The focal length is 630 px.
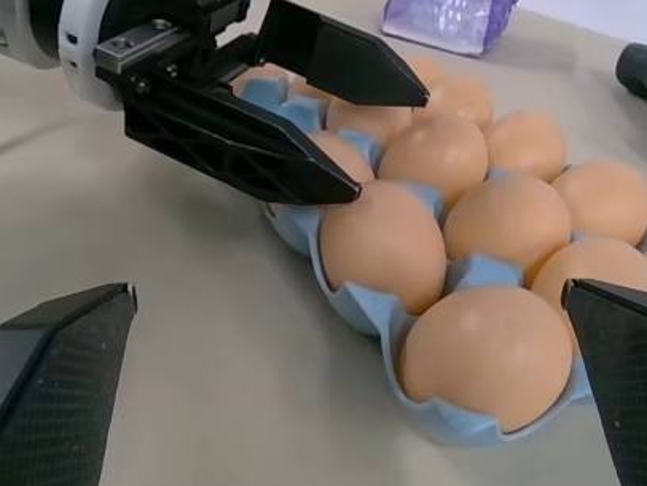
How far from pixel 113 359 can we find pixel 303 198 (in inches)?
4.90

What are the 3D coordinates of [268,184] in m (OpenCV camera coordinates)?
(-0.019, -0.020, 0.211)

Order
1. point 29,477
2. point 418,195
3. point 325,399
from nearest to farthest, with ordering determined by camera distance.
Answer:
point 29,477, point 325,399, point 418,195

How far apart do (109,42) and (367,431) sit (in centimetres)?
14.8

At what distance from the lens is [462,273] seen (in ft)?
0.695

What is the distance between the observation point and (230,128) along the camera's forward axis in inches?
7.97

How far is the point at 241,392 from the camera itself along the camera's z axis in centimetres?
19.3

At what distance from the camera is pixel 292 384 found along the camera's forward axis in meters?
0.199

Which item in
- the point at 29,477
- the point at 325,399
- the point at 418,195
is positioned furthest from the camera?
the point at 418,195

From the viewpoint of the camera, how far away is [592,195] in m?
0.254

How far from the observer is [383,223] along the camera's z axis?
0.680 ft

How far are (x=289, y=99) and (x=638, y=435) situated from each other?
0.266 meters

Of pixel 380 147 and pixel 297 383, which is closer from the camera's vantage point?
pixel 297 383

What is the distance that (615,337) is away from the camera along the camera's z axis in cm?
8.7

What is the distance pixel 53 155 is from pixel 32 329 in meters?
0.253

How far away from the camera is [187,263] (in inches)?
9.60

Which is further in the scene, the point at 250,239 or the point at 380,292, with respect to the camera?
the point at 250,239

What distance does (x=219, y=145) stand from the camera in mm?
204

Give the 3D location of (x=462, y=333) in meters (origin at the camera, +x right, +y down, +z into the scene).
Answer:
(0.039, 0.025, 0.175)

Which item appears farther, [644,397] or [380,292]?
[380,292]

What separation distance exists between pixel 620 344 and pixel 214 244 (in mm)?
191

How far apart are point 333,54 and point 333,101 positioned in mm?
31

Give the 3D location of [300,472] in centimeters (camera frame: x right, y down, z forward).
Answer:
(-0.6, 6.3, 17.1)
